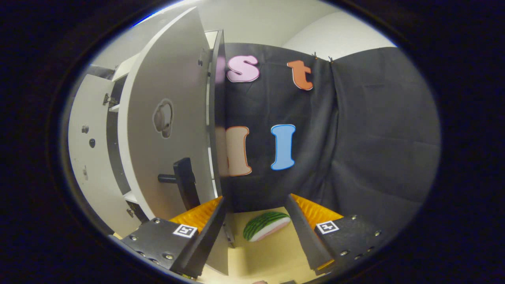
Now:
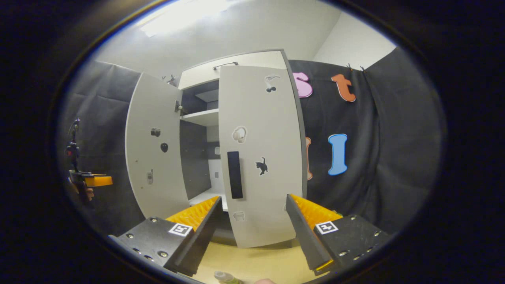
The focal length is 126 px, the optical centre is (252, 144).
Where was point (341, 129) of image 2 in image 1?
[289, 119]
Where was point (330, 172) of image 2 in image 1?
[272, 166]
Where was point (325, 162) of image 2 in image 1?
[267, 155]
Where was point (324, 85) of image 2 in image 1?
[276, 70]
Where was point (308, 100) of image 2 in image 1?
[251, 85]
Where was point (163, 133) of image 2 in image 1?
[91, 129]
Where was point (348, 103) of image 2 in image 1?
[302, 91]
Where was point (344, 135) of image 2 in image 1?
[291, 126]
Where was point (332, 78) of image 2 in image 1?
[288, 63]
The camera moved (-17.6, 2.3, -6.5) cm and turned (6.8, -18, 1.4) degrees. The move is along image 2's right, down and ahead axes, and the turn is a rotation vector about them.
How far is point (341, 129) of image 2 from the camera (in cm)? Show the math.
Match in image 1: (289, 119)
Lens distortion: too large to triangulate
Estimated depth ≈ 71.4 cm
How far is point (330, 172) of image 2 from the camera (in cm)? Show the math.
Match in image 1: (272, 166)
Lens distortion: too large to triangulate
Estimated depth ≈ 73.8 cm
